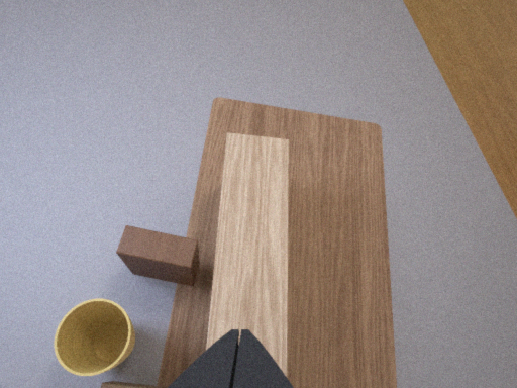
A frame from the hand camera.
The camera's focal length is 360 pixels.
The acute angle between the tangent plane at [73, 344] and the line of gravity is 7°.
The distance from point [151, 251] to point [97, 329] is 10.7 cm.
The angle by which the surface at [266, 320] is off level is 0°.
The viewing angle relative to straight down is 26°.
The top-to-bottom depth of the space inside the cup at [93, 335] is 7.3 cm.
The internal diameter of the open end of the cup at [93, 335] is 5.3 cm.
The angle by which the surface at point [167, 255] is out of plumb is 90°.
